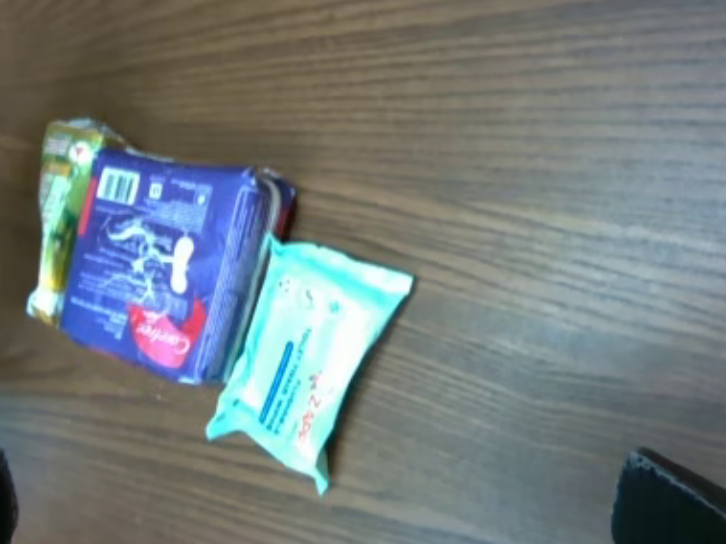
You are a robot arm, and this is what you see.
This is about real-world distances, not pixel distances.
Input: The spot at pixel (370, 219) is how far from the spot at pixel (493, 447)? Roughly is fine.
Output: Approximately 139 millimetres.
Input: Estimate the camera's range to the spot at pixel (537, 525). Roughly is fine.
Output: Approximately 315 millimetres.
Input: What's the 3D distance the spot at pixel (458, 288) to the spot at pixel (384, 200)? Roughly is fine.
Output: Approximately 66 millimetres.
